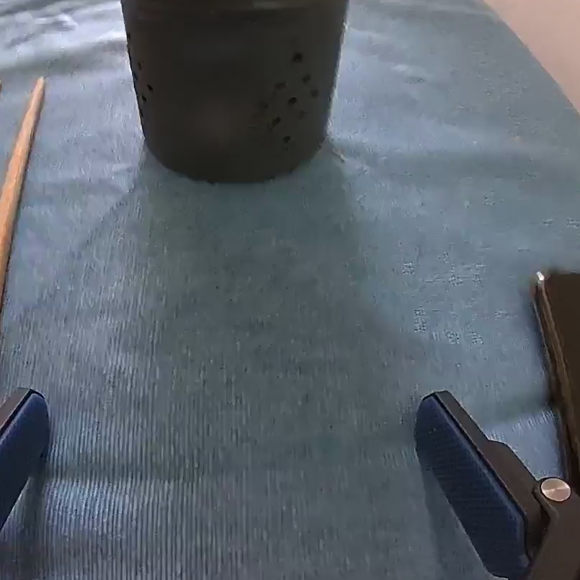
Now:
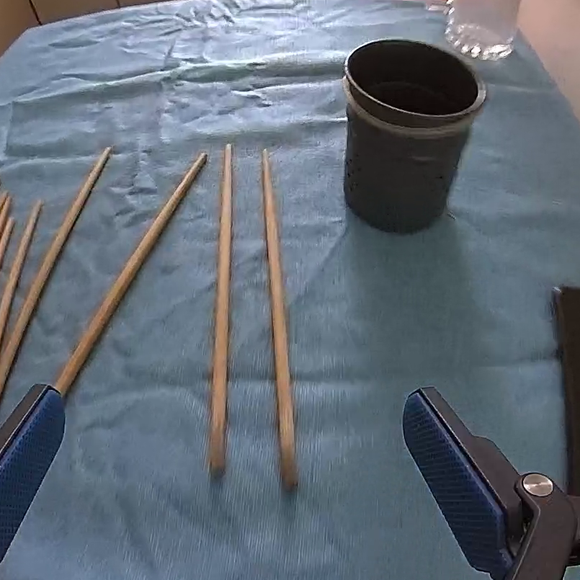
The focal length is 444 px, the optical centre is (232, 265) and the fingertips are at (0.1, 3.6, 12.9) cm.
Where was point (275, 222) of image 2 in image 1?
[18, 179]
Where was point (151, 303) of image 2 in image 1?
out of view
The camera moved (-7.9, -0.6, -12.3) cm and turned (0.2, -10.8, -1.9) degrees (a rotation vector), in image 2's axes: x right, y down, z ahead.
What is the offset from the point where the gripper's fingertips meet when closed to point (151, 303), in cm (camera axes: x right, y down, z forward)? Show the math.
In image 1: out of view, so can't triangulate
Depth by eye ≈ 27.2 cm
Right of the camera = (x - centre x) × depth / focal length = (151 - 232) × 27.2 / 444 = -5.0 cm
Down from the camera = (y - centre y) × depth / focal length = (303 - 265) × 27.2 / 444 = 2.3 cm
From the fingertips = (right, down, depth) - fingertips = (-5.0, 2.3, 27.2) - (0.1, 3.6, 12.9) = (-5.1, -1.3, 14.3) cm
Is that point where the fingertips would close? no
